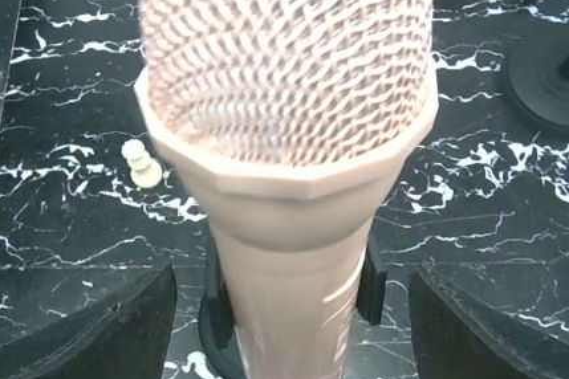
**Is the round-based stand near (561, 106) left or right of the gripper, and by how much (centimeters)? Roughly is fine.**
For the round-based stand near (561, 106): 24cm to the right.

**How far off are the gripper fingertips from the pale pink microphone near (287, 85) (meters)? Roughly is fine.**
Close to 0.08m.

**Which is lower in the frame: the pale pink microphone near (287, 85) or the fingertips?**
In the frame, the fingertips appear lower than the pale pink microphone near (287, 85).

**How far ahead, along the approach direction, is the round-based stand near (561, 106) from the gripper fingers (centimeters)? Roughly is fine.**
Approximately 29cm.

